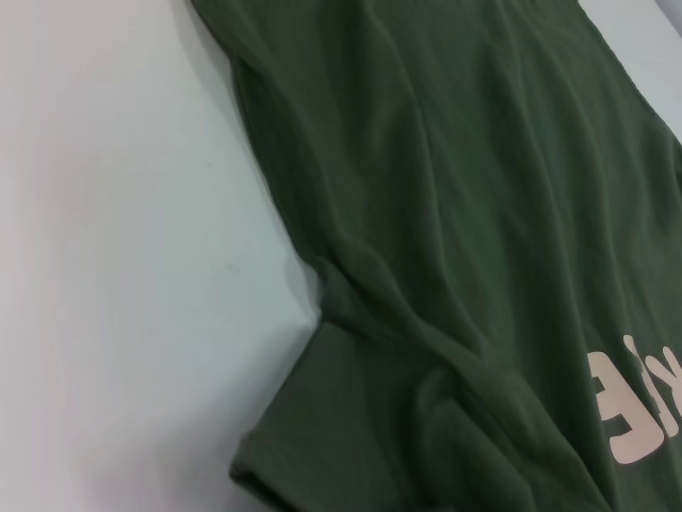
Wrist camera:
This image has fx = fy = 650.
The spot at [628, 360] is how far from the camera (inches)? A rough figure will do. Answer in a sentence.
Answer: From where the picture was taken, the spot at [628, 360] is about 14 in away.
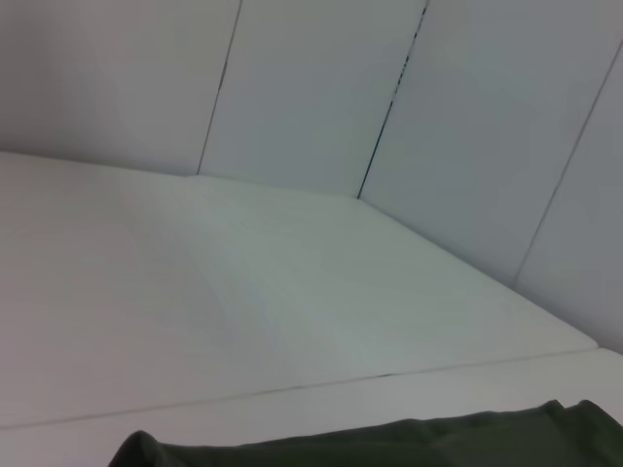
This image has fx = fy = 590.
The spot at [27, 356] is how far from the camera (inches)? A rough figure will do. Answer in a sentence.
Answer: From where the picture was taken, the spot at [27, 356] is about 17 in away.
